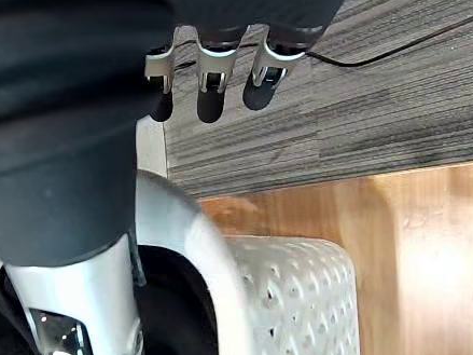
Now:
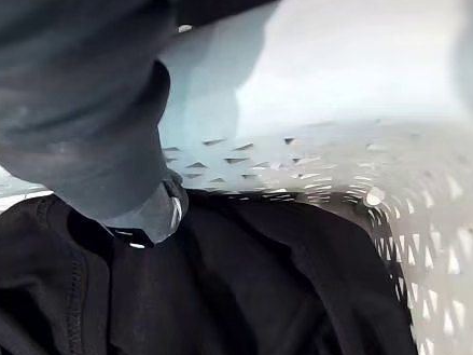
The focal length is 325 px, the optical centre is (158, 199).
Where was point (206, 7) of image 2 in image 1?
moved
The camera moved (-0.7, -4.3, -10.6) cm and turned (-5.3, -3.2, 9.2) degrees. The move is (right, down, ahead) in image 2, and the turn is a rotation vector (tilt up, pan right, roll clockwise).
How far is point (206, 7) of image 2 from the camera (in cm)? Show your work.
Match in image 1: it moved, so can't triangulate
Estimated depth ≈ 6.2 cm
